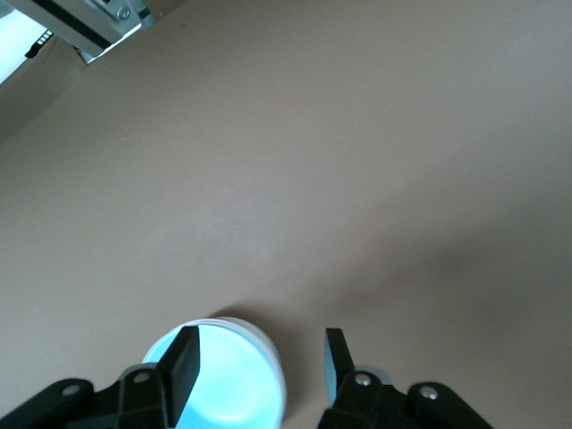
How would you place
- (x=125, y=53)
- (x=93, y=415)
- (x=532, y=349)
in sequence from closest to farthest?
(x=93, y=415) → (x=532, y=349) → (x=125, y=53)

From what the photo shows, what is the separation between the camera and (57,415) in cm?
9.6

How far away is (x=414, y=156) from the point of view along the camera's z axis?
31.4 cm

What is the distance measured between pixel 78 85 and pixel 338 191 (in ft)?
0.924

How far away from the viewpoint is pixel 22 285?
0.369m

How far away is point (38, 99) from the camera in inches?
14.34

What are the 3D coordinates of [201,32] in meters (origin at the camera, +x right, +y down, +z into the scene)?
(-0.081, -0.174, 0.339)

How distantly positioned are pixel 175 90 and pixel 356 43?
175mm

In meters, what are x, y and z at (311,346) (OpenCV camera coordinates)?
(0.024, 0.121, 0.326)

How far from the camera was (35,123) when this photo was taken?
14.38 inches

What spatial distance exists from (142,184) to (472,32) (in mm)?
331

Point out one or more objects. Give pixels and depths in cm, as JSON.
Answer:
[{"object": "whitish wall", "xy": [279, 379], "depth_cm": 29.6}, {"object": "blue bowl", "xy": [225, 388], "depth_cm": 32.2}]

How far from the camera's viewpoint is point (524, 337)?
302mm

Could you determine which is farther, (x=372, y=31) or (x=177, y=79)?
(x=177, y=79)

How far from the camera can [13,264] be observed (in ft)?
1.215

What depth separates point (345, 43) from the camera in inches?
12.67

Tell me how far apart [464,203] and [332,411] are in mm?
266

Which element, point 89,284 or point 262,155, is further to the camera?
point 89,284
